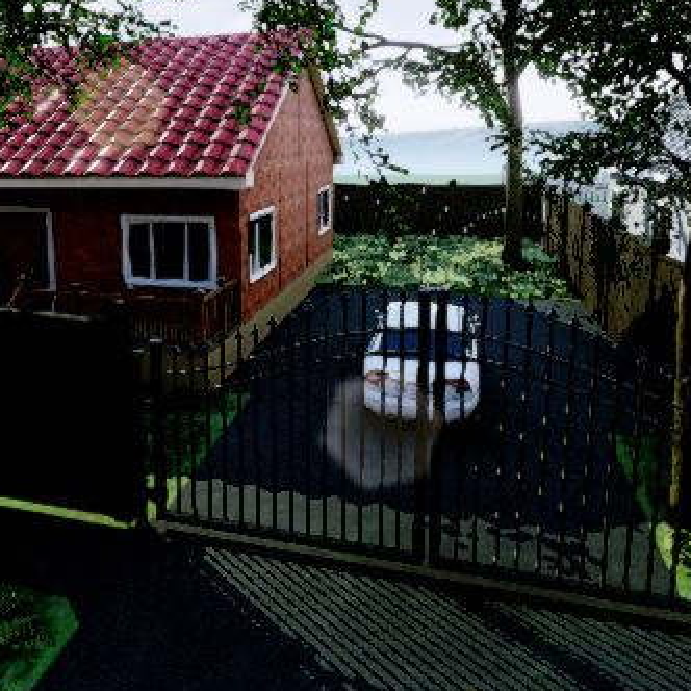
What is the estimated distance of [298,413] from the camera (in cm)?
1091

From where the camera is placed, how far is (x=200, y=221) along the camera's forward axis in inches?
488

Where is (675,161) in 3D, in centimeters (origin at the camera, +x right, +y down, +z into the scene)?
(403, -238, 887)

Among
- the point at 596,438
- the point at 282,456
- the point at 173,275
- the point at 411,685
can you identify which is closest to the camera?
the point at 411,685

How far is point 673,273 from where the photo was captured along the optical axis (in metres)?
11.2

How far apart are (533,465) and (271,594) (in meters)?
4.29

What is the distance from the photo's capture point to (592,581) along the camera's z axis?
7.59 meters

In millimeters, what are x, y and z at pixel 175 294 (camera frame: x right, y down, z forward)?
(-3422, -1053, 12934)

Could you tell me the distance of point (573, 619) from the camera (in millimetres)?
7066

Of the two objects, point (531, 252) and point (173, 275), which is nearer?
point (173, 275)

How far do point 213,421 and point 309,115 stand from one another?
1026 centimetres

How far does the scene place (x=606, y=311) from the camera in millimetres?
15833

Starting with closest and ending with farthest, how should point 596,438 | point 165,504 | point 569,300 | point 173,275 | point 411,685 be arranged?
point 411,685, point 165,504, point 596,438, point 173,275, point 569,300

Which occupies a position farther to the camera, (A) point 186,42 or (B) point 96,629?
(A) point 186,42

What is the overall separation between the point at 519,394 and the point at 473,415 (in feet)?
6.01

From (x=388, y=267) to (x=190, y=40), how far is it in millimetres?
9417

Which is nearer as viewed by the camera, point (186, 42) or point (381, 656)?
point (381, 656)

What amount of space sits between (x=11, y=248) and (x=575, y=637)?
12.1 m

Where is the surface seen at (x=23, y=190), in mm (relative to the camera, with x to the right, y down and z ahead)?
(-6755, -3247, 12783)

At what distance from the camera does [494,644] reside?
6654 millimetres

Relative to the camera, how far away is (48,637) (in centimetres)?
618

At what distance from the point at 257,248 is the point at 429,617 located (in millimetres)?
8455

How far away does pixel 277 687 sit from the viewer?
594 cm
